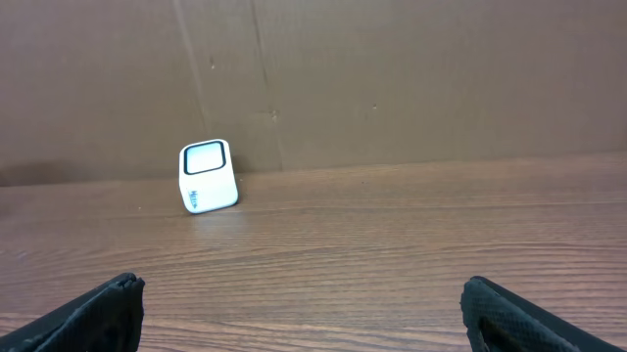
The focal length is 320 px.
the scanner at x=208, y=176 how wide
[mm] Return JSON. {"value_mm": 92}
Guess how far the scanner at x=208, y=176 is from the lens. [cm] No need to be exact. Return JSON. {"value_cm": 53}
